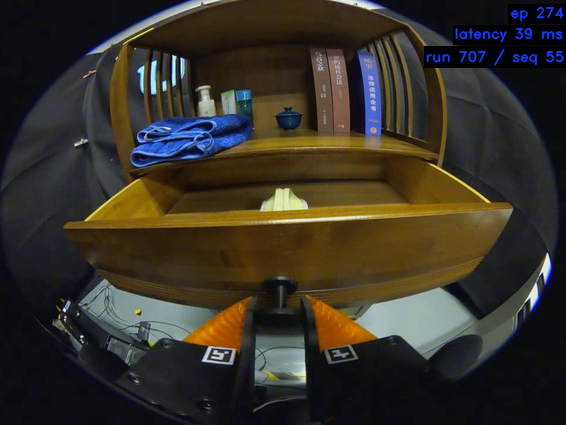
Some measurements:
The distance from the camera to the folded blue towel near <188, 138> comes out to 9.3 in.
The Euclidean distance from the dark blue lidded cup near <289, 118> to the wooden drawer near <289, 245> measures 15.9 in.
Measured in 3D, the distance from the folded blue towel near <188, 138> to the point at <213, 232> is 8.0 in.
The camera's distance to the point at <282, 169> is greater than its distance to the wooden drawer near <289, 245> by 11.1 in.
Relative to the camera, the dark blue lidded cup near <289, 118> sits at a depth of 16.1 in.
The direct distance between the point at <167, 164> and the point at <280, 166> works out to 9.0 in.
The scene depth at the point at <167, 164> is 9.7 in.
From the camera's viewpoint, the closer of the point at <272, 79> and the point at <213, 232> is the point at <213, 232>.
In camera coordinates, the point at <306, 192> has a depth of 14.4 in.
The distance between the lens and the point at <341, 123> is 14.9 in.
